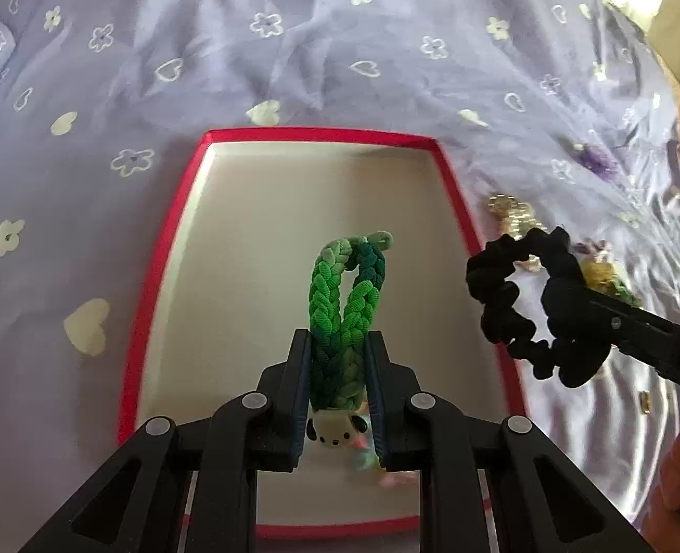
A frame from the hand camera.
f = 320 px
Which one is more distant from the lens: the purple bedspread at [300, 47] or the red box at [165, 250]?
the purple bedspread
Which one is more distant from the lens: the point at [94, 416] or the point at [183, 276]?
the point at [183, 276]
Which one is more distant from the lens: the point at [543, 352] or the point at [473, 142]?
the point at [473, 142]
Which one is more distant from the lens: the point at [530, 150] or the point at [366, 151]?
the point at [530, 150]
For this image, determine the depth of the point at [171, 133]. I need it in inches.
10.1 in
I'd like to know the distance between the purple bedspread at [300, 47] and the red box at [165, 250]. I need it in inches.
12.5 in
